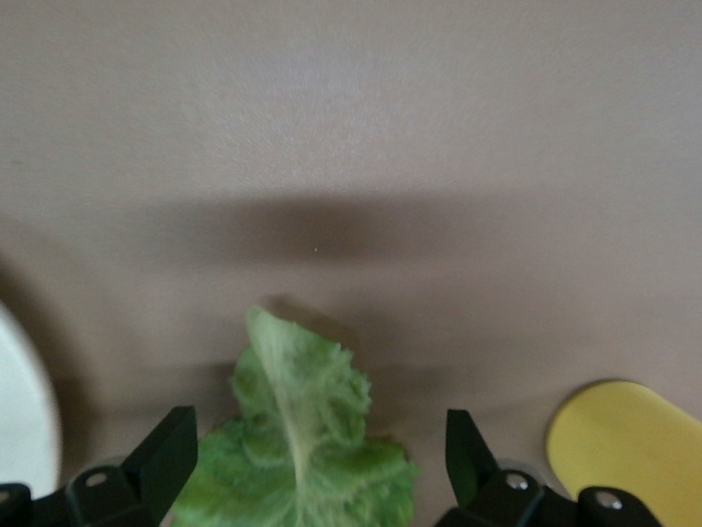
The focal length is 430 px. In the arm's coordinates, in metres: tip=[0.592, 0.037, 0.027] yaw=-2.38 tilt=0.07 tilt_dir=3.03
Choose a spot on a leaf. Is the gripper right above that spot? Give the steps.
Leaf: pixel (297, 450)
Spot straight below the gripper: (326, 399)
Offset right in the picture ~ -0.013 m
Offset up in the picture ~ -0.024 m
Picture right, in the arm's axes = (cos(yaw), sin(yaw)) = (cos(-2.38), sin(-2.38)) = (-0.724, -0.690)
Picture up, in the arm's axes = (-sin(yaw), cos(yaw)) = (0.690, -0.724)
Move = offset right * picture right + offset up * picture up = -0.013 * (-0.724, -0.690) + (-0.024) * (0.690, -0.724) = (-0.007, 0.026) m
Target = tip + move = (0.592, 0.037) + (-0.007, 0.026) = (0.585, 0.063) m
Distance to move = sqrt((-0.007)**2 + 0.026**2) = 0.027 m
Lined up (within 0.02 m)? 0.027 >= 0.02, so no
